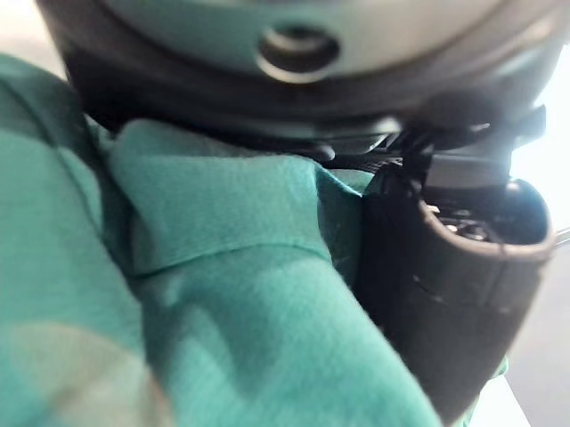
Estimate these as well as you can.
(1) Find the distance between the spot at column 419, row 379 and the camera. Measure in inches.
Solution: 2.4 in.
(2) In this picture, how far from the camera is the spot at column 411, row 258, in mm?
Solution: 54 mm.
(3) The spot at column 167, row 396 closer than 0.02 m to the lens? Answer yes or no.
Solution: No.
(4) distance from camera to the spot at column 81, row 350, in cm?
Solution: 4.0 cm.
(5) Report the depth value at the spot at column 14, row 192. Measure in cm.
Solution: 4.1 cm.
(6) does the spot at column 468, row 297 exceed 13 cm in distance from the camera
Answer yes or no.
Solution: No.
